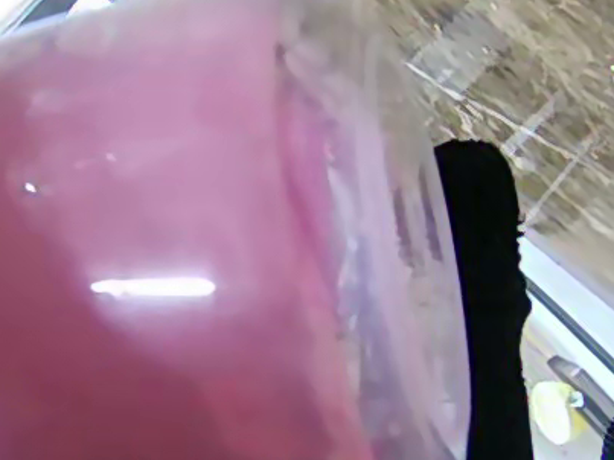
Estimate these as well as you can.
Input: What depth would a depth sensor at the camera report for the spot at pixel 572,245?
Output: 49.5cm.
Input: Could you work out the distance between the spot at pixel 40,256 and the spot at pixel 538,218?
Output: 46.5cm.
Input: Need the farther of the spot at pixel 541,395 and the spot at pixel 40,256 from the camera.
Output: The spot at pixel 541,395.
Input: How far does the spot at pixel 576,341 lie from the point of view of this shot?
Output: 66.8cm.
Input: does the camera sit more than 100cm from the spot at pixel 538,218
Output: No.
